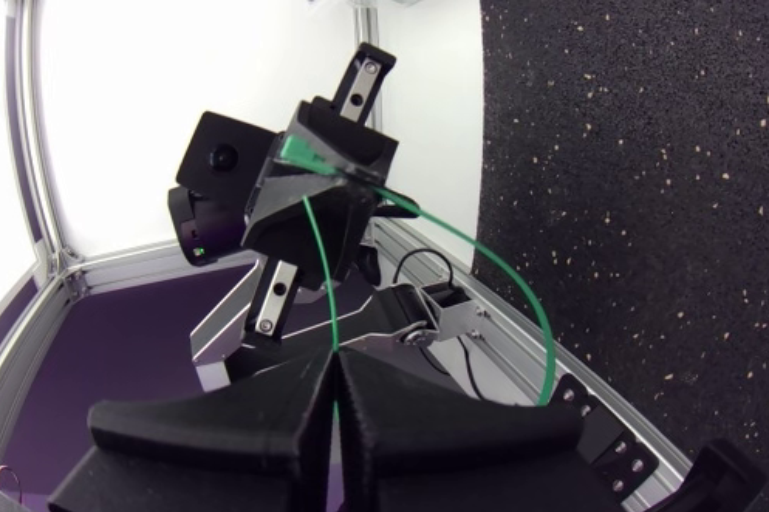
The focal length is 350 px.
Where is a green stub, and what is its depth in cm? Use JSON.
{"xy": [297, 153], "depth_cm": 8.2}
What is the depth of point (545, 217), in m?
0.342
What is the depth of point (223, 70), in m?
0.613
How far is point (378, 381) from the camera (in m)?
0.072
